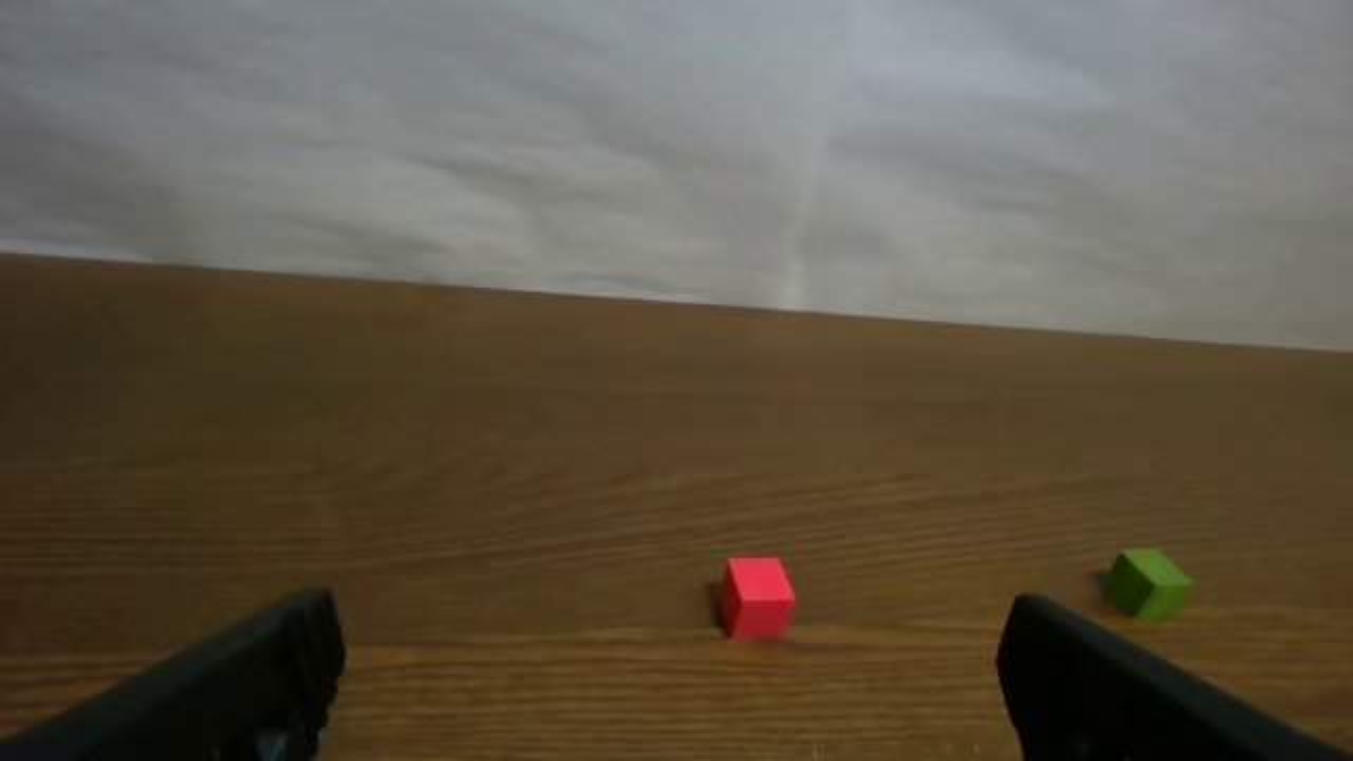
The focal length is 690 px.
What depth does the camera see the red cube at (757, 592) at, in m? 0.313 m
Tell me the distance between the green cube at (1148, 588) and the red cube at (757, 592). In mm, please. 224 mm
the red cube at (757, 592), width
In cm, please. 3.4 cm
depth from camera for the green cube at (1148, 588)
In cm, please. 36.4 cm
